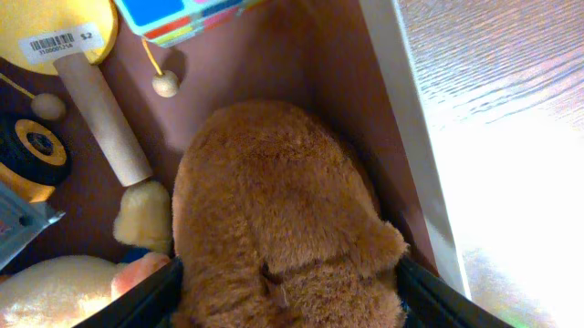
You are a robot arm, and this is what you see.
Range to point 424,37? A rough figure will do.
About 17 centimeters

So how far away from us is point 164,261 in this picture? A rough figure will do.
About 11 centimeters

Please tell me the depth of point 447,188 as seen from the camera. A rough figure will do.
About 21 centimeters

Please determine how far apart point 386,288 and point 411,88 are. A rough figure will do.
About 5 centimeters

